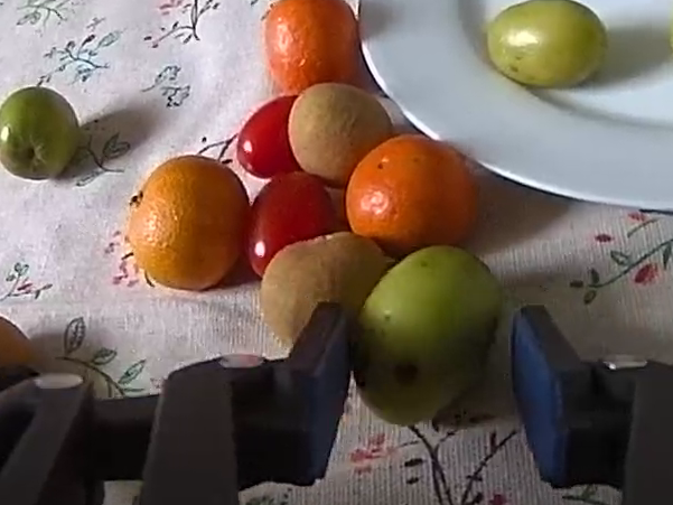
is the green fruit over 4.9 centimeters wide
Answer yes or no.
No.
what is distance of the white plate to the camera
Around 19.3 centimeters.
